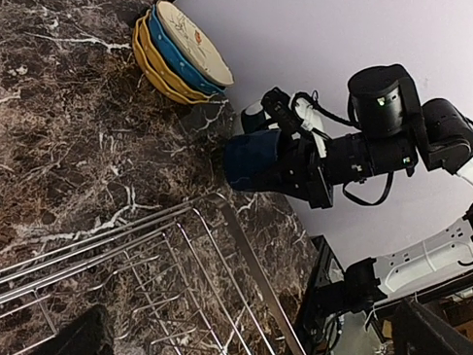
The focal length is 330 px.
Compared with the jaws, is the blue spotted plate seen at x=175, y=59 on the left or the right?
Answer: Left for the blue spotted plate seen at x=175, y=59.
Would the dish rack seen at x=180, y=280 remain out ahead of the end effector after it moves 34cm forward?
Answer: no
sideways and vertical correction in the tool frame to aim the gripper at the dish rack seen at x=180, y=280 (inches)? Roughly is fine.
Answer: Move the gripper 3in left and 8in down.
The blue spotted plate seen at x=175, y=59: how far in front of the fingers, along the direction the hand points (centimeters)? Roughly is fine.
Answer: 42cm along the approach axis.
